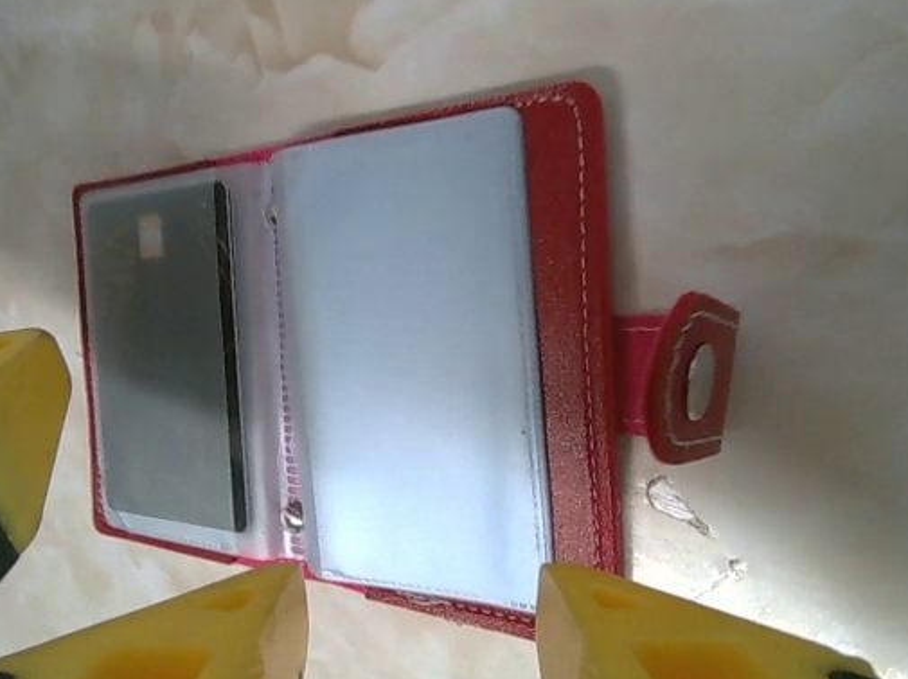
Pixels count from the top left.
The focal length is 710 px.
the wallet broader than 20 cm
Return a boolean.
false
